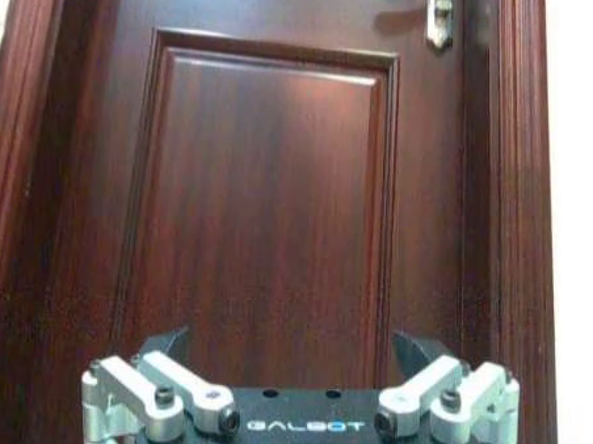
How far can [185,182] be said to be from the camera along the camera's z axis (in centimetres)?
73.4

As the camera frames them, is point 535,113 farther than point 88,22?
No

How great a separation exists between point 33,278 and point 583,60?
2.923 feet

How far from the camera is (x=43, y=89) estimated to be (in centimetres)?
63.9

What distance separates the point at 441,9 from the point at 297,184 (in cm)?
35.3

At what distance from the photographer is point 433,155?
2.462ft

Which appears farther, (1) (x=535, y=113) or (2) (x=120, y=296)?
(2) (x=120, y=296)

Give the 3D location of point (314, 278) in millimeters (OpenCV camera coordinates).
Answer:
(29, 69, 719)

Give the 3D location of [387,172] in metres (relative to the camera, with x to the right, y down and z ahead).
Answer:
(0.157, -0.066, 0.746)

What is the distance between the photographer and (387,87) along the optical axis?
769 millimetres

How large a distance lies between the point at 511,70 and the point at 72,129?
2.350 ft

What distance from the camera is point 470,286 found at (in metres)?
0.68

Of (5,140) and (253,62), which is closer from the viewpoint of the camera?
(5,140)

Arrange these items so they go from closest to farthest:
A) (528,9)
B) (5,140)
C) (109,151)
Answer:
(5,140) < (528,9) < (109,151)

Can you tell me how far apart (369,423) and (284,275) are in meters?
0.59

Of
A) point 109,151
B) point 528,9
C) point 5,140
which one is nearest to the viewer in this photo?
point 5,140

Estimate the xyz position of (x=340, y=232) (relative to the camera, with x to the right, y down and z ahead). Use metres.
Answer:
(0.074, 0.012, 0.730)

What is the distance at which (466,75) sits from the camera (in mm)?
757

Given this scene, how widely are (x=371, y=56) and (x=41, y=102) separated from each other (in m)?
0.56

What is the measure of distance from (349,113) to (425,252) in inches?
8.71

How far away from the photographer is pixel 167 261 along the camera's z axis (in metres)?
0.71

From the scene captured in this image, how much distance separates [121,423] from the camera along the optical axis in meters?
0.16

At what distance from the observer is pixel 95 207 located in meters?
0.72
